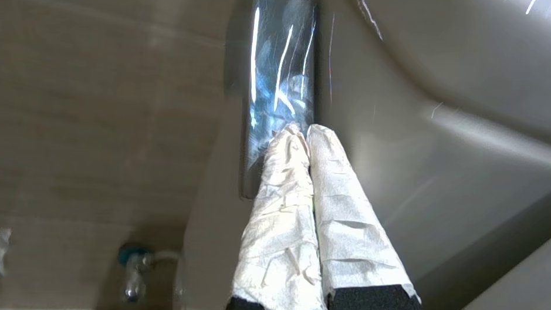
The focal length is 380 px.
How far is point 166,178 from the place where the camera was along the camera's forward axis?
0.465 meters

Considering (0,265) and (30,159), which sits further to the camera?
(0,265)

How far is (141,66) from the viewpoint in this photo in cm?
35.5

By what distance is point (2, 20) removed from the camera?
30.6 centimetres

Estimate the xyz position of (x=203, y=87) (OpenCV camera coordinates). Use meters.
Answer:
(-0.072, -0.067, 0.380)

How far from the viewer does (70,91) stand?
1.191 feet

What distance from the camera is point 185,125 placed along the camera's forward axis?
41.2cm

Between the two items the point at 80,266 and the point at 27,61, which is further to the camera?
the point at 80,266

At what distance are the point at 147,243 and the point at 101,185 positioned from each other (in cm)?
13.6

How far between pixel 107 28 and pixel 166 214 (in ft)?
0.875

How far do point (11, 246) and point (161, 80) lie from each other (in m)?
0.358

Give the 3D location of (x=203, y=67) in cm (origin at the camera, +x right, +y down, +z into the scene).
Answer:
(-6.8, -8.3, 36.6)

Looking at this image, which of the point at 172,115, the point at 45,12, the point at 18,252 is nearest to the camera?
the point at 45,12

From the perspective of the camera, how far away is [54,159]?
42.0cm

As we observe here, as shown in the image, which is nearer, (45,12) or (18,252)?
(45,12)

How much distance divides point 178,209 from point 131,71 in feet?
0.709

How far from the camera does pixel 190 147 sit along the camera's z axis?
1.422ft

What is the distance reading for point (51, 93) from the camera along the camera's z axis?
0.361 meters

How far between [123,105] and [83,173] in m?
0.117

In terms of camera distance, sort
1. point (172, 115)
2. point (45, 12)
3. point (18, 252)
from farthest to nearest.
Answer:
point (18, 252), point (172, 115), point (45, 12)

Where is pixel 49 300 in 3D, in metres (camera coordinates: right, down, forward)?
(-0.391, 0.253, 0.643)

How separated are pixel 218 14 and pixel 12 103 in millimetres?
218

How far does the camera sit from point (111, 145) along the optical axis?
1.364 ft
